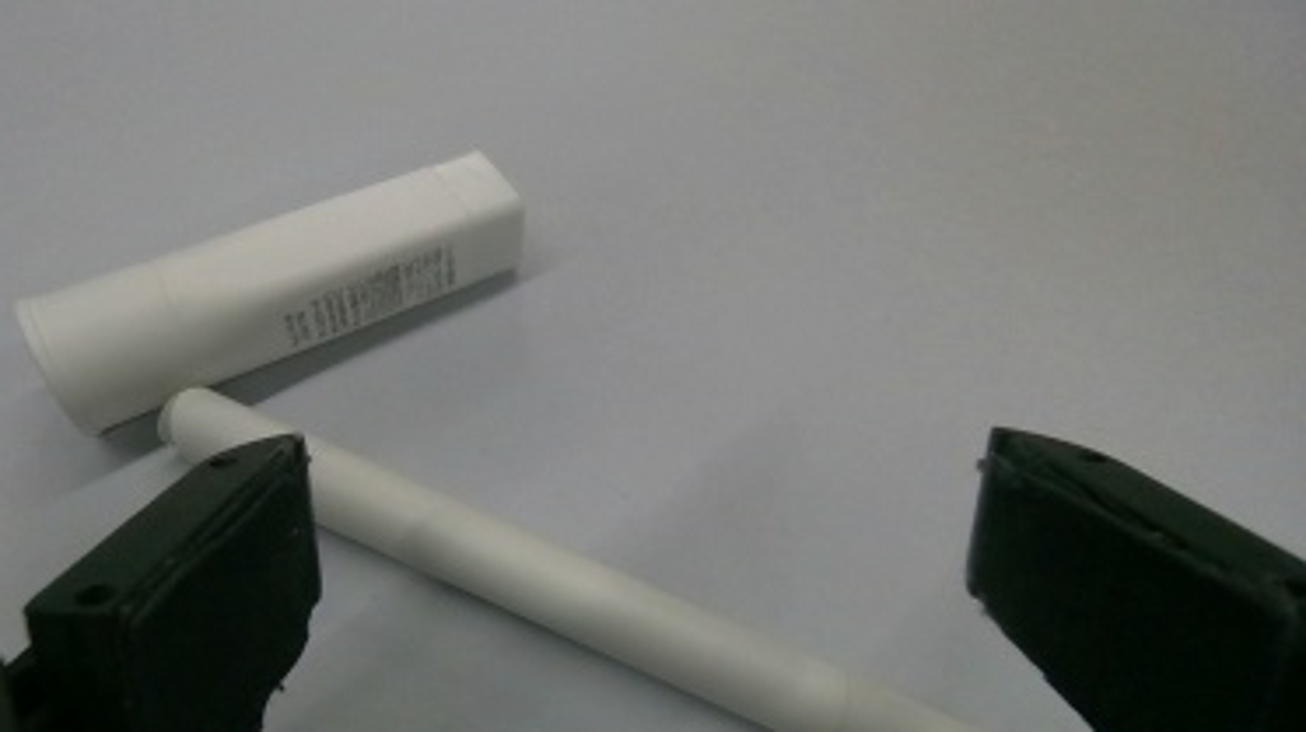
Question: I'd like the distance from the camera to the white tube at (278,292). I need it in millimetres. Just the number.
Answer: 134

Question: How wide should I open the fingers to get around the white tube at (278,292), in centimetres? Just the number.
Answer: 2.4

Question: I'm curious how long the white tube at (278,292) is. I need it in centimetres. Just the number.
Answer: 8.8

